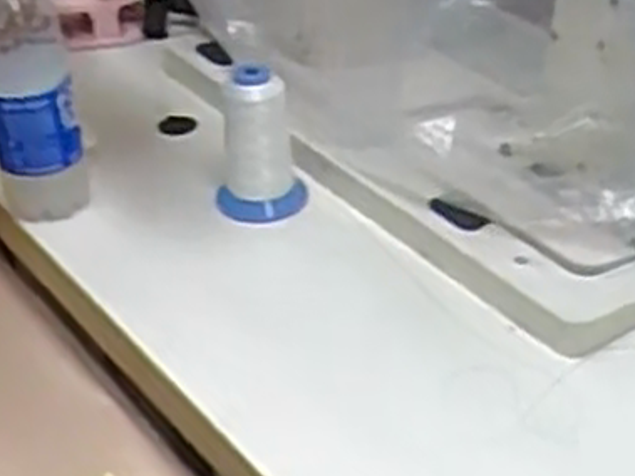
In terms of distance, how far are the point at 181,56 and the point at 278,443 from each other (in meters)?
0.427

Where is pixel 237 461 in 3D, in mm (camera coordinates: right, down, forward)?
(-49, 137, 769)

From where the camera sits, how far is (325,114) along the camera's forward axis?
1.039 metres

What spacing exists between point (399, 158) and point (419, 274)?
0.098 meters

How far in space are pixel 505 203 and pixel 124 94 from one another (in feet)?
1.293

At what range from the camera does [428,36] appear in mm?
1001

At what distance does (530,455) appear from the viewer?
30.52 inches

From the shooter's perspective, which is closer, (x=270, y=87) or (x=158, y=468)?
(x=158, y=468)

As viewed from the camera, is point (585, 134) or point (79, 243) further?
point (79, 243)

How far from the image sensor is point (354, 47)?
3.445 feet

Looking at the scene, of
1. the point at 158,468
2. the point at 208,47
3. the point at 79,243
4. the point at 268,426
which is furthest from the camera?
the point at 208,47

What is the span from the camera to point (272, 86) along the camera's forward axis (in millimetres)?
913

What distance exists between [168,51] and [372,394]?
1.470 ft

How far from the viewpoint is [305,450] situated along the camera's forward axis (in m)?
0.863

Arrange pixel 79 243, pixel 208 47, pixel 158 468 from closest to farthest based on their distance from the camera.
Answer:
pixel 158 468 → pixel 79 243 → pixel 208 47

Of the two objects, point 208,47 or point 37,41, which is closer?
point 37,41

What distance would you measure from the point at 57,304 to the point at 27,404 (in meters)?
0.097

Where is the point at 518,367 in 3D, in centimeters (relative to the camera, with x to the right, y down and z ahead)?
(13.2, 8.5, 80.9)

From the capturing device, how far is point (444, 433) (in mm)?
810

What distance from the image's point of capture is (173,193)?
1.015 meters

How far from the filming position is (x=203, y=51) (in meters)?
1.122

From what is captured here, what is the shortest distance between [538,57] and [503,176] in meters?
0.103

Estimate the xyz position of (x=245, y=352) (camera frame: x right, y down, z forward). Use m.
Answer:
(-0.052, 0.084, 0.922)
